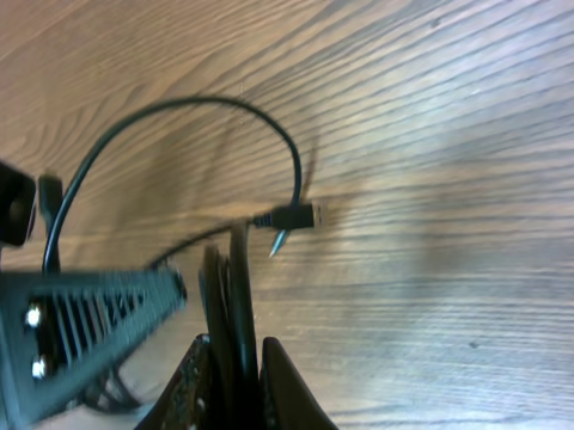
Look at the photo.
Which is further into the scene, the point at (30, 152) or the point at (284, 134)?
Comparing how far the point at (30, 152) and the point at (284, 134) are from the camera, the farther is the point at (30, 152).
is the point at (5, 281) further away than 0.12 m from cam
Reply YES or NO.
YES
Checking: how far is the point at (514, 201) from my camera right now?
Seen from the camera, the point at (514, 201) lies at a depth of 0.238 m.
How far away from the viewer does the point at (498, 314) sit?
Seen from the camera, the point at (498, 314) lies at a depth of 0.251 m.
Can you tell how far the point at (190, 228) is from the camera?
Seen from the camera, the point at (190, 228) lies at a depth of 0.335 m.
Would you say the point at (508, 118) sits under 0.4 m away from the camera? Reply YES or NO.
YES
